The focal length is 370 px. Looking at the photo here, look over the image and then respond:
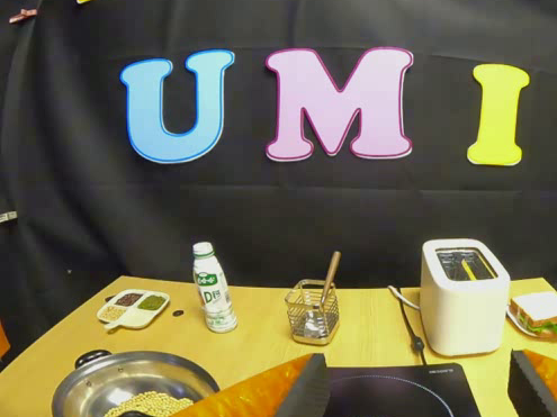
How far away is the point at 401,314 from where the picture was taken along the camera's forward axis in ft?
2.256

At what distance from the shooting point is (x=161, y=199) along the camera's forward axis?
0.993 m

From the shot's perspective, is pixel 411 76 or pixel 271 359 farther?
pixel 411 76

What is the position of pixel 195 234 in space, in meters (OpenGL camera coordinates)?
(-0.244, -0.082, -1.024)

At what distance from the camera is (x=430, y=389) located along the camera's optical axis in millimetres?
397

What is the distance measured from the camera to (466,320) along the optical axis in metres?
0.477

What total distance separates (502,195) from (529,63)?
45.3cm

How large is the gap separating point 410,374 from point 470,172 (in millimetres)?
661

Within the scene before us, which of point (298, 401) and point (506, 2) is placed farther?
point (506, 2)

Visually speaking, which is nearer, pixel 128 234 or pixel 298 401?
pixel 298 401

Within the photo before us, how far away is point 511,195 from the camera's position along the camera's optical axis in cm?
84.9

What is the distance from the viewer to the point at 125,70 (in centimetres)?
90.5

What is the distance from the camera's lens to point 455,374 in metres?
0.414

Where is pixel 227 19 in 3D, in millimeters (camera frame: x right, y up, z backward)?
(-183, 556, -856)

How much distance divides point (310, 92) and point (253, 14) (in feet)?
0.993

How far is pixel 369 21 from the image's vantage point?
0.811 metres

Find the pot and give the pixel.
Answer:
(127,387)

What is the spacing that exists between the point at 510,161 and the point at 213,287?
0.832m

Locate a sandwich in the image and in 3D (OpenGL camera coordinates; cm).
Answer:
[546, 311], at (45.7, -22.3, -48.9)
